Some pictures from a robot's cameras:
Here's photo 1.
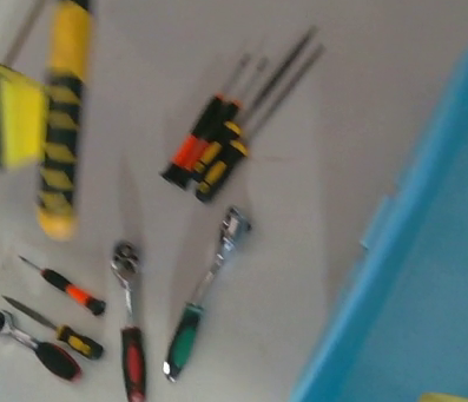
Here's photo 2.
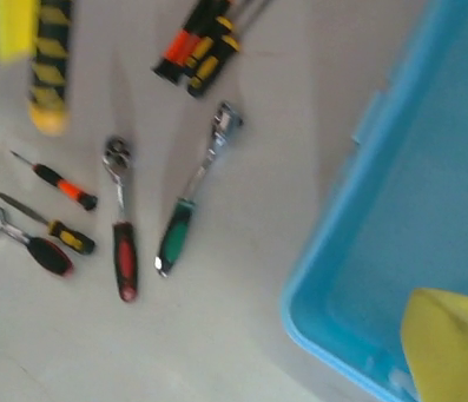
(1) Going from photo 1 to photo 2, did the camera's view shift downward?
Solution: yes
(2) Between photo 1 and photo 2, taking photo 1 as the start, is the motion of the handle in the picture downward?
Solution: no
